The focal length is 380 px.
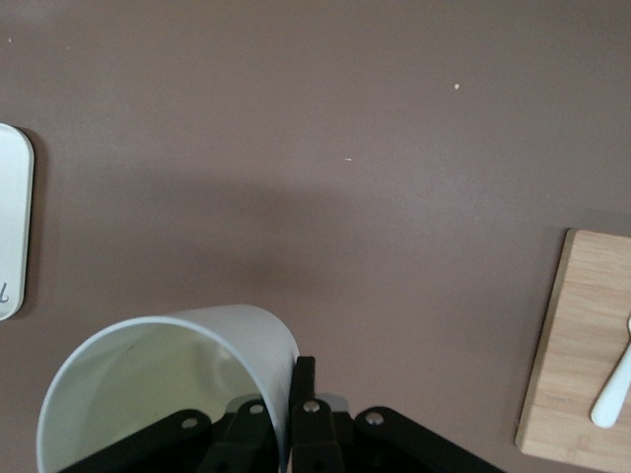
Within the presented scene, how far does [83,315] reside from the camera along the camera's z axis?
430 mm

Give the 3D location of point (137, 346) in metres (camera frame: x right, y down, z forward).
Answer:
(-0.075, 0.045, 0.157)

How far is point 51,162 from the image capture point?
0.415 m

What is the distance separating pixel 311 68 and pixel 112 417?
34.7 centimetres

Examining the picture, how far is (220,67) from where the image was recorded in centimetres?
39.1

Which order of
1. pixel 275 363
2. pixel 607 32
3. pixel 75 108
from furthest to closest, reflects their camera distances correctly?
1. pixel 75 108
2. pixel 607 32
3. pixel 275 363

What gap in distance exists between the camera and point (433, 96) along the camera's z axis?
0.377m

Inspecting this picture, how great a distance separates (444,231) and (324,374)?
0.653ft

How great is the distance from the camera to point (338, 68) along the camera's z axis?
0.381m

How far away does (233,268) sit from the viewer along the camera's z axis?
411mm

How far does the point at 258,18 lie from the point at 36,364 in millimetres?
460

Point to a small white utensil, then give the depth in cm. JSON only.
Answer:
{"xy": [613, 386], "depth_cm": 37.0}

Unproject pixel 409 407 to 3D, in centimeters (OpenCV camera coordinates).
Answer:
(9.9, 18.3, 40.9)

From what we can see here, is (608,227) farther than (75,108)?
No

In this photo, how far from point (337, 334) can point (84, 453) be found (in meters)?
0.299

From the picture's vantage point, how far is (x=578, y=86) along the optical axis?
1.196 ft

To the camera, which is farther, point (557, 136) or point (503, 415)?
point (503, 415)

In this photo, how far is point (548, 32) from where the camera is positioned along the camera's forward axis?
14.26 inches
